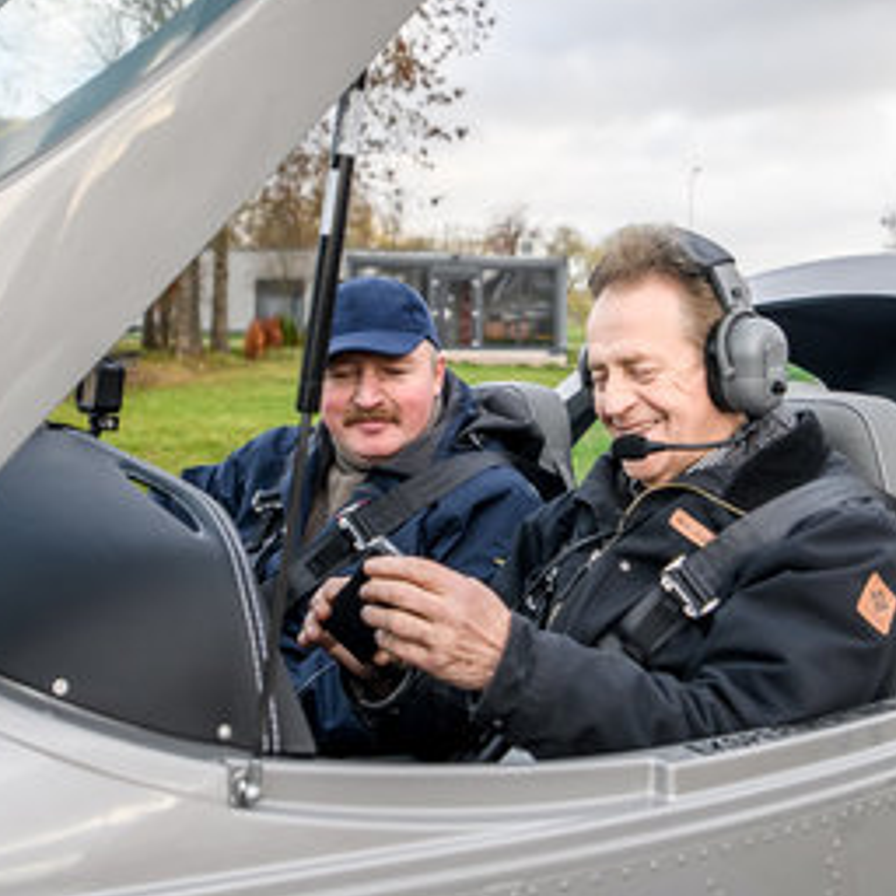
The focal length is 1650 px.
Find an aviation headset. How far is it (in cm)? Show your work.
Position in the image: (733, 334)
Endpoints: (691, 232), (761, 414)
Apparent size = sqrt((761 - 691)**2 + (414 - 232)**2) = 195 px
Physical size ~ 24.6 cm
Distance from the camera = focal length * physical size / apparent size = 1650 * 24.6 / 195 = 208.2 cm
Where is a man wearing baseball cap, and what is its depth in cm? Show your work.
Position in the image: (376, 477)
Endpoints: (313, 733), (432, 316)
Apparent size = sqrt((432 - 313)**2 + (733 - 316)**2) = 434 px
Physical size ~ 72.4 cm
Distance from the camera = focal length * physical size / apparent size = 1650 * 72.4 / 434 = 275.3 cm
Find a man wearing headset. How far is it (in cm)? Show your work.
Position in the image: (631, 547)
Endpoints: (407, 750), (806, 414)
Apparent size = sqrt((806 - 407)**2 + (750 - 414)**2) = 522 px
Physical size ~ 62.6 cm
Distance from the camera = focal length * physical size / apparent size = 1650 * 62.6 / 522 = 197.9 cm
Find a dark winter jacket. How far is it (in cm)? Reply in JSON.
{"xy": [705, 666], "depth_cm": 191.3}
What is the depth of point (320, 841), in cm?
144.9
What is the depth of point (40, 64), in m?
1.336
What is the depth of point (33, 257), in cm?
123.8
